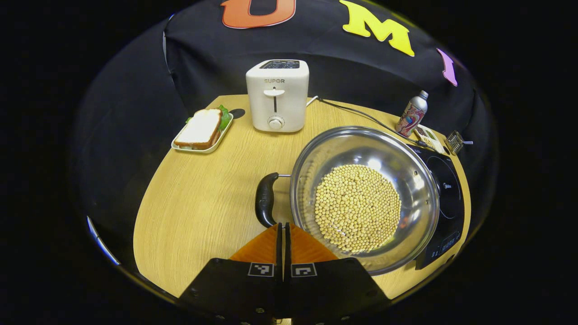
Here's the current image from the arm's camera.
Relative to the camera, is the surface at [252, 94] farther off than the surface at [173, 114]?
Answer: no
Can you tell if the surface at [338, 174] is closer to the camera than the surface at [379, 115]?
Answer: yes
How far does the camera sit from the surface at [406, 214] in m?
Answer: Somewhere near 0.191m.
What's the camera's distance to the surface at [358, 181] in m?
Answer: Maybe 0.242m.
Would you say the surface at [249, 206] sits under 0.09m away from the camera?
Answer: no
